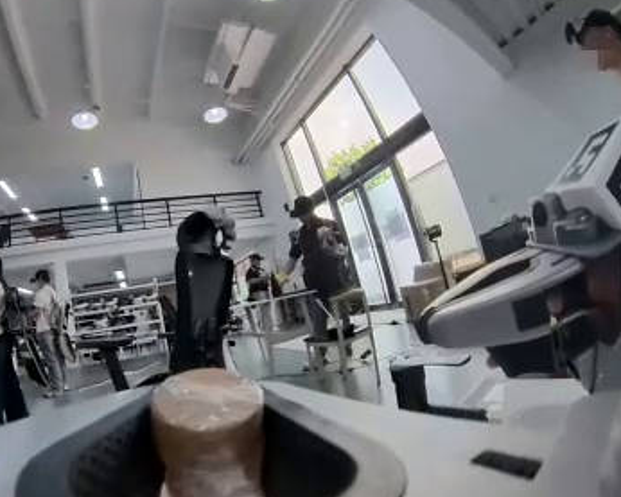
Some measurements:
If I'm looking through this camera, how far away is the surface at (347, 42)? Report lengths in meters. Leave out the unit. 4.551
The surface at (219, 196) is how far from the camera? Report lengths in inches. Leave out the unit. 262.9
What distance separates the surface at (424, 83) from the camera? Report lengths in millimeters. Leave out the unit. 3798
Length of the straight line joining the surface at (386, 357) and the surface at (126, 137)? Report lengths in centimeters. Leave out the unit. 691.6
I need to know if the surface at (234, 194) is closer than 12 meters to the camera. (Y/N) Y
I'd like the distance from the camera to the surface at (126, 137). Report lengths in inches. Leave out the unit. 209.8
